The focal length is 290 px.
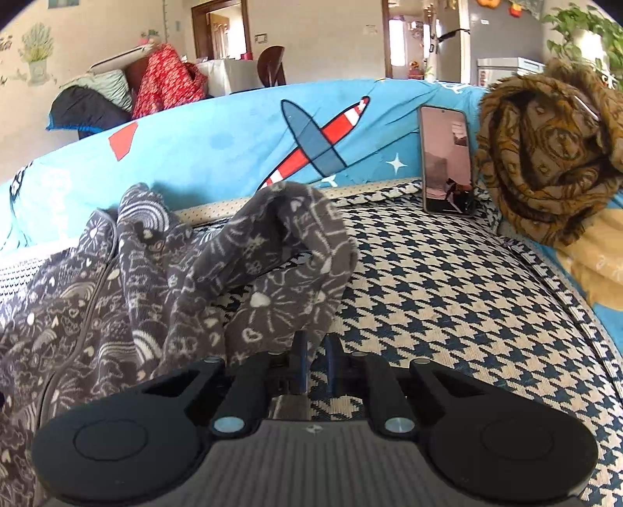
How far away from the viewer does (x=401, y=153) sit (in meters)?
0.381

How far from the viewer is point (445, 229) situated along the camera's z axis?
0.315 metres

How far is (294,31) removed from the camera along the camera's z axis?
2733 mm

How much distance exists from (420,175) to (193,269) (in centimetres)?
34.5

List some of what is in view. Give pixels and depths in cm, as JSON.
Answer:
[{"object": "rumpled brown scarf", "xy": [545, 155], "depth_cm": 16.3}, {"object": "propped phone", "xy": [446, 160], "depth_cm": 34.9}, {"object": "houndstooth-woven mattress", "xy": [447, 304], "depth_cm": 22.2}]

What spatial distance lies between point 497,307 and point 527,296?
1.65 inches

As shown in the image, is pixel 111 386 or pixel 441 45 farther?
pixel 441 45

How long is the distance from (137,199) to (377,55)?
3741 mm

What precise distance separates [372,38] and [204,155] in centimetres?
364.7

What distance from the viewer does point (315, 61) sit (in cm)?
295.1

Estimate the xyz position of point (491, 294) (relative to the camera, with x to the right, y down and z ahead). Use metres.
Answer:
(0.158, 0.021, 0.223)

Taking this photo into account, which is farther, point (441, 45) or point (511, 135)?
point (441, 45)

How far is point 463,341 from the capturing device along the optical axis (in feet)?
0.627

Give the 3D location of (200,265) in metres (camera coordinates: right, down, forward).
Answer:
(-0.083, -0.004, 0.202)

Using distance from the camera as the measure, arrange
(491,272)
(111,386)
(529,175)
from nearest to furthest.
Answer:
(111,386), (529,175), (491,272)

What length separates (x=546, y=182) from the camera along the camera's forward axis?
0.581 feet

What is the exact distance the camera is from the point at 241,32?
292.1 cm

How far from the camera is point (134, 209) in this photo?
0.969ft
